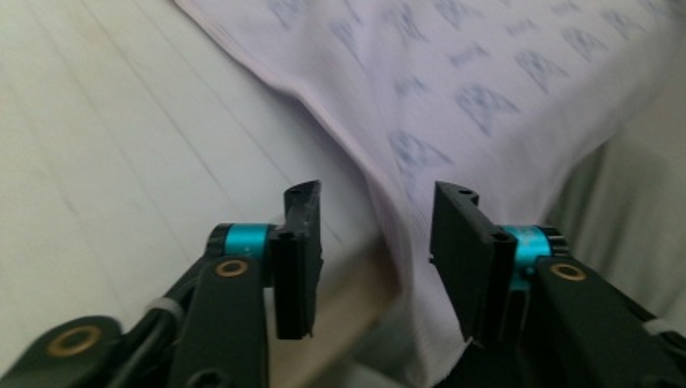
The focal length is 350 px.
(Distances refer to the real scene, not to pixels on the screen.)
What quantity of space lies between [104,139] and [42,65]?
0.048m

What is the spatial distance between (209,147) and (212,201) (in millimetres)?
23

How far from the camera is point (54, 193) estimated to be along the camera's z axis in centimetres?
10.7

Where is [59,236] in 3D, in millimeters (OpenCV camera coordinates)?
(-81, 13, 99)

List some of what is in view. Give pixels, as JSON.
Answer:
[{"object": "towel", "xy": [452, 97]}]

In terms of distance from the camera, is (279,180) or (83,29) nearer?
(279,180)

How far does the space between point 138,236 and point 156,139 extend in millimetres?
39

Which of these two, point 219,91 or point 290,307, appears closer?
point 290,307

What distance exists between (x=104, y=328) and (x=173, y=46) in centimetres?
13.7

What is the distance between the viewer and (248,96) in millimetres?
144

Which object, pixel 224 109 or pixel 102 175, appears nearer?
pixel 102 175

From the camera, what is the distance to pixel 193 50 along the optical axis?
6.05 inches

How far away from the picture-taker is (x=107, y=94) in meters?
0.132

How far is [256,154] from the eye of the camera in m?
0.128

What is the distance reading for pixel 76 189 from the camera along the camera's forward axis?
10.8cm

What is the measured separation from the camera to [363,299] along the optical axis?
0.330ft

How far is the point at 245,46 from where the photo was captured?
0.157 metres

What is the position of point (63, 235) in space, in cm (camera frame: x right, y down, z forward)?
(-8.0, 1.2, 10.0)
